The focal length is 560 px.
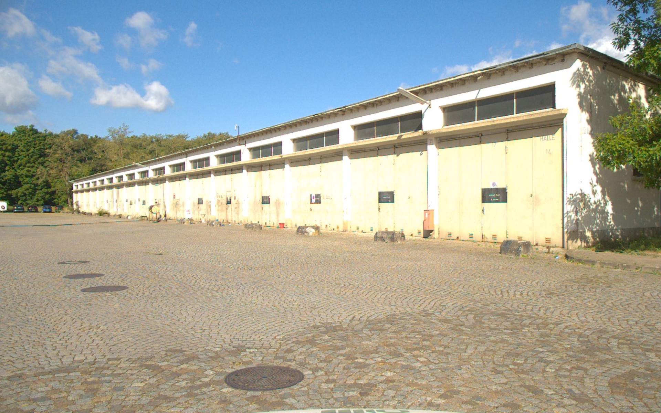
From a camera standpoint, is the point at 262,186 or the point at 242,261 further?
the point at 262,186

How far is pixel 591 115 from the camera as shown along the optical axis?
16.4 m

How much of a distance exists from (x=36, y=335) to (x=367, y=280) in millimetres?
6196

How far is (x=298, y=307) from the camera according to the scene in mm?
8360

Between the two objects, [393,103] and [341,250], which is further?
[393,103]

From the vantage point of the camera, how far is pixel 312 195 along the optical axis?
29.3 m

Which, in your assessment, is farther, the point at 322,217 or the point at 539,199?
the point at 322,217

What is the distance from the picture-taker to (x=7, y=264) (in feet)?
49.0

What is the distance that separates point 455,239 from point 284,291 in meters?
11.9

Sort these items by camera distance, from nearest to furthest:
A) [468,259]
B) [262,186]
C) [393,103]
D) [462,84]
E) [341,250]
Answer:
[468,259] → [341,250] → [462,84] → [393,103] → [262,186]

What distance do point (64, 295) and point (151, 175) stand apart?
49.1 meters

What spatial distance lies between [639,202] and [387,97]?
1015 centimetres

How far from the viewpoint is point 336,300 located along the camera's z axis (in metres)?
8.88

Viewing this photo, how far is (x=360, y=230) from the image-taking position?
25.7 metres

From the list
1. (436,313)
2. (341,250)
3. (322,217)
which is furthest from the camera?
(322,217)

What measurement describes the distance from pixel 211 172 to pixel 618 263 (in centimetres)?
3289

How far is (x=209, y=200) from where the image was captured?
4256cm

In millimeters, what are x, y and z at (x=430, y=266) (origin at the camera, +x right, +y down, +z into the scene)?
(2283, 1461, 13473)

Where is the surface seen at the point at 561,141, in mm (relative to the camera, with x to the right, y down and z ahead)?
(6814, -1784, 16774)

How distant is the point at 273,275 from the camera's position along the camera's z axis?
12399mm

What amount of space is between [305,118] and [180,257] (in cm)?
1321

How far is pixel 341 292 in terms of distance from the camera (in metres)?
9.76

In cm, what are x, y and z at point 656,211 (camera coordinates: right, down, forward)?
(1060, 27, 1835)
